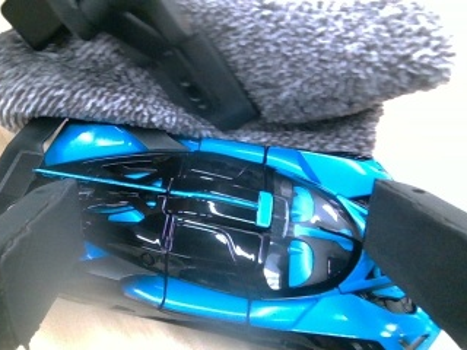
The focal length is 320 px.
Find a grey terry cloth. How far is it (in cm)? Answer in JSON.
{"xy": [330, 56], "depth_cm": 9.8}
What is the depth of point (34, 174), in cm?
10.8
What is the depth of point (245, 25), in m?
0.101
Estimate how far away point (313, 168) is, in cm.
11.1
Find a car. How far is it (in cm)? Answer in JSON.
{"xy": [225, 219], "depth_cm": 9.2}
